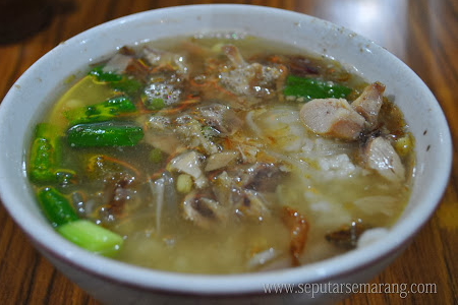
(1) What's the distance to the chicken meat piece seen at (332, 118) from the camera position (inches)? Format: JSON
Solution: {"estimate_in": 10.9}
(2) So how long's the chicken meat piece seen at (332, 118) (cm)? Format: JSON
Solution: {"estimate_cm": 2.6}
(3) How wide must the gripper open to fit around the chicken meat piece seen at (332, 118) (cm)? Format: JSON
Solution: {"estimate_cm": 1.5}
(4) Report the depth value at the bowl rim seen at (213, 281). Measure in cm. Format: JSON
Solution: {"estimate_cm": 20.1}
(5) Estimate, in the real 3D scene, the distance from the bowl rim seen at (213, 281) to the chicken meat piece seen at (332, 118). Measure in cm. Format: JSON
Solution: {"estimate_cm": 10.3}
